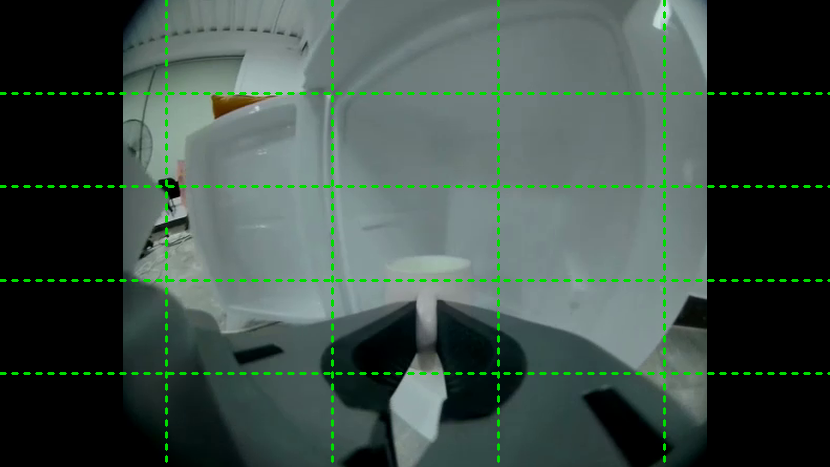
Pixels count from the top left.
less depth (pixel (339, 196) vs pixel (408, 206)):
pixel (339, 196)
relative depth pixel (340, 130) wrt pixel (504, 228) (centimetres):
-5
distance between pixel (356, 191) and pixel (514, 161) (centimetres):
21
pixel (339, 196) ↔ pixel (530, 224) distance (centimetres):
24
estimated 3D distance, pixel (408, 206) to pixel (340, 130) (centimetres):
13
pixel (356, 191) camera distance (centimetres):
19
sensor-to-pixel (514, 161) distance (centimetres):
17
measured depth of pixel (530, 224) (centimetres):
17
